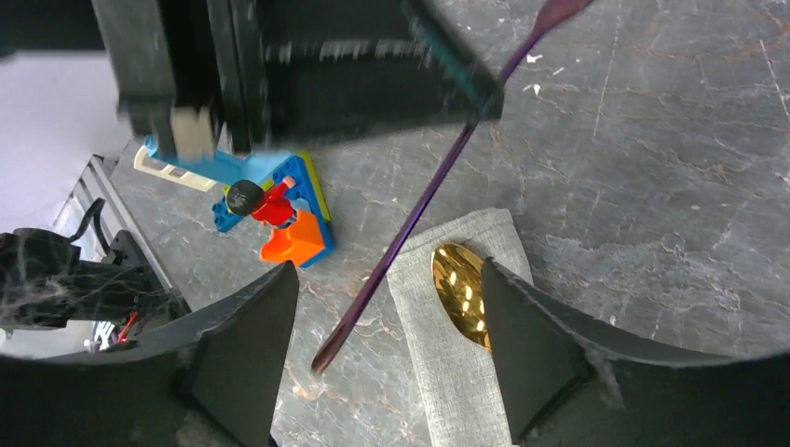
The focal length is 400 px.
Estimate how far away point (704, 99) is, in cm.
22.3
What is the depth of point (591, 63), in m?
0.26
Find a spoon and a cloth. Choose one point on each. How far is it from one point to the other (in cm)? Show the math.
Spoon: pixel (456, 264), depth ~ 23.5 cm
Cloth: pixel (454, 363), depth ~ 24.1 cm
Difference across the image ~ 6.0 cm
Depth difference = 24.1 - 23.5 = 0.6 cm
Straight-line distance = sqrt(difference across the image**2 + depth difference**2) = sqrt(6.0**2 + 0.6**2) = 6.0 cm
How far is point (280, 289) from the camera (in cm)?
12.7
